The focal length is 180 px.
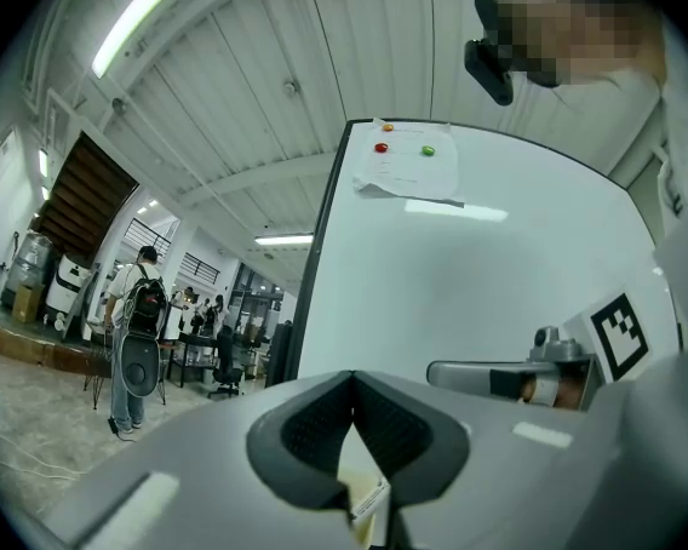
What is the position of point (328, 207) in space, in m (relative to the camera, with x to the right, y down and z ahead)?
(-0.026, -0.114, 0.302)

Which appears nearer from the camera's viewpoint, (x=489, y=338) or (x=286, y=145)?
(x=489, y=338)

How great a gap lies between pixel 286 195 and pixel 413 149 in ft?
7.156

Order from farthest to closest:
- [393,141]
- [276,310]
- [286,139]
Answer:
[276,310] → [286,139] → [393,141]

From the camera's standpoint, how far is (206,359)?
279.5 centimetres

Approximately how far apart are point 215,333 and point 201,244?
2.241 m

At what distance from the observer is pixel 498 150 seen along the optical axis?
0.288m

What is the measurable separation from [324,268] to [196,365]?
3.499 meters

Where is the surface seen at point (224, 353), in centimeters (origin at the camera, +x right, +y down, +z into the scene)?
(-178.9, 113.8, 232.7)

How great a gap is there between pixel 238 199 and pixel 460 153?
2.736 metres

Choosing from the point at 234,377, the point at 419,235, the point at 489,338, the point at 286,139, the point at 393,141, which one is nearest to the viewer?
the point at 489,338

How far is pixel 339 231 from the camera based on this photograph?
0.278m

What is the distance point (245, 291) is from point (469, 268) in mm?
3920

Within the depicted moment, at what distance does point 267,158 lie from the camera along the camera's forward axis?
1.687 meters

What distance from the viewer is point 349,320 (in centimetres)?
22.3

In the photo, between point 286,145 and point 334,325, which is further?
point 286,145

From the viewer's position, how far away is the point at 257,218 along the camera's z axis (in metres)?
2.662

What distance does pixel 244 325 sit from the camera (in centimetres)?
323.3

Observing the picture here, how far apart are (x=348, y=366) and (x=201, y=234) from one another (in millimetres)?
4499

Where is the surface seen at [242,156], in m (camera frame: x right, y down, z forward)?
(-1.097, -1.282, 1.670)

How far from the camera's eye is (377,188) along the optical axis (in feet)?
0.979

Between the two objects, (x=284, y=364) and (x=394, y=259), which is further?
(x=394, y=259)

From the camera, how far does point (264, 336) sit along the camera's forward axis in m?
3.154
